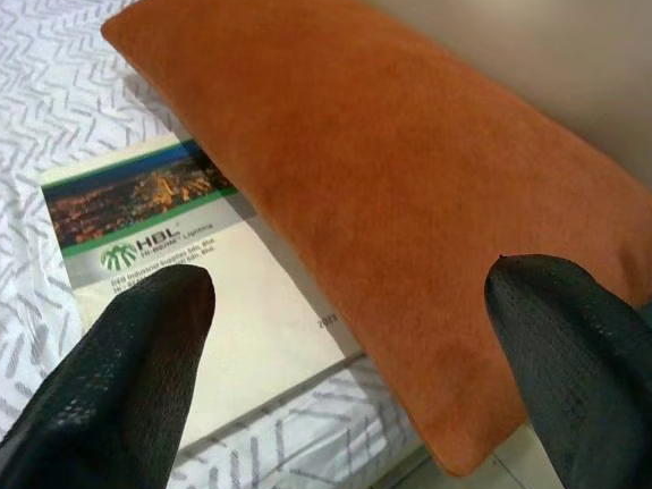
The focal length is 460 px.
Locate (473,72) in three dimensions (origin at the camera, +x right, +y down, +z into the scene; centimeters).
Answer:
(10.9, -12.7, 33.5)

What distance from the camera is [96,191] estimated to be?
1.294 feet

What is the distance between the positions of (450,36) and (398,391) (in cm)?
33.4

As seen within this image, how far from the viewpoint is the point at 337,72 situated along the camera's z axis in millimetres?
321

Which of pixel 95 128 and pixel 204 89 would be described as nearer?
pixel 204 89

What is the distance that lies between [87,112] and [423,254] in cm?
40.6

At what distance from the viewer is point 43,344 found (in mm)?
308

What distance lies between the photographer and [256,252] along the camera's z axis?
0.36 m

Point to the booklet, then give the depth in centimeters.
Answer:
(251, 320), 32.5 centimeters

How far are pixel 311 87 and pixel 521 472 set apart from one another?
0.70m

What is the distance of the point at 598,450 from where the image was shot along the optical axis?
2.61 inches

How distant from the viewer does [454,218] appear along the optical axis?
0.25m

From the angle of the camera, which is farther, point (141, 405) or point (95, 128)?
point (95, 128)

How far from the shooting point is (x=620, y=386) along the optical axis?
0.06 metres

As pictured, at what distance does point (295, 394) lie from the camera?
0.31 meters

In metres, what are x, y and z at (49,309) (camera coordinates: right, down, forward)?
(-0.200, 0.047, 0.324)

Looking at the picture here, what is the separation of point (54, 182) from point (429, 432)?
37.2cm

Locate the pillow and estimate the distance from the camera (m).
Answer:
[407,184], 0.263 m

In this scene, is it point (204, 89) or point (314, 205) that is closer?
point (314, 205)
